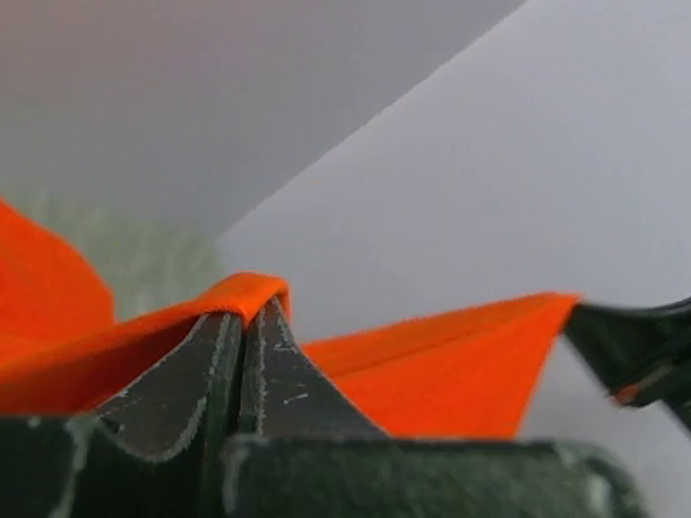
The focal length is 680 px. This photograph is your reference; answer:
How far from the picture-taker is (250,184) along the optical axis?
3.275ft

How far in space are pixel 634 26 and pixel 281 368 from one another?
35.22 inches

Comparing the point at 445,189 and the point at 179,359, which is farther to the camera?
the point at 445,189

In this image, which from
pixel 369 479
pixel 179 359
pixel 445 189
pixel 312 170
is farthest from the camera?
pixel 312 170

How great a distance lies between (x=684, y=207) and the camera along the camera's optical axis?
32.10 inches

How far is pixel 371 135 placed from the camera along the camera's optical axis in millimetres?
1000

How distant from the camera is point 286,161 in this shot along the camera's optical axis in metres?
0.990

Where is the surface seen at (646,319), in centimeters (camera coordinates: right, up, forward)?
(22.7, -4.5, 54.0)

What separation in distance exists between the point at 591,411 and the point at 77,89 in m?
0.681

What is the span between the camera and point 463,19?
0.895 metres

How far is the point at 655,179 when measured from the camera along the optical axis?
83.1cm

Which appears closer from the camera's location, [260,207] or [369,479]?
[369,479]

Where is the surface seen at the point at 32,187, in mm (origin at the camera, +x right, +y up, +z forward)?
(-365, 82, 754)

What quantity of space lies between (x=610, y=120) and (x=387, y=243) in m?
0.326

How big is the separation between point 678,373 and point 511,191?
42.1cm

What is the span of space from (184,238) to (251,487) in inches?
40.65

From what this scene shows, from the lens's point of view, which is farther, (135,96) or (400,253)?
(400,253)

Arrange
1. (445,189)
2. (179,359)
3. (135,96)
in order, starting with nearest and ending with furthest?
1. (179,359)
2. (135,96)
3. (445,189)

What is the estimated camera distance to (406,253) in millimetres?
956

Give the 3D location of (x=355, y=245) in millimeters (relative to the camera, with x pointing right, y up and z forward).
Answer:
(13, 21, 990)

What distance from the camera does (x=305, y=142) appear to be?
971 millimetres

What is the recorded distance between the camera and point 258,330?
0.377 feet

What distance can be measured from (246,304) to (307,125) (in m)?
0.826
